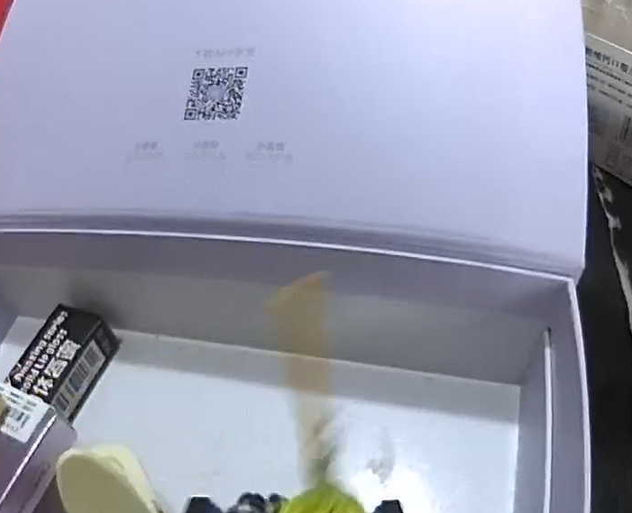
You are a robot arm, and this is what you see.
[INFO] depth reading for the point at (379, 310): 16.4 centimeters.
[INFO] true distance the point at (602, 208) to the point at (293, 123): 16.6 centimeters.
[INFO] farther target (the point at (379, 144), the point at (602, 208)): The point at (602, 208).
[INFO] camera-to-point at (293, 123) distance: 15.9 centimeters.
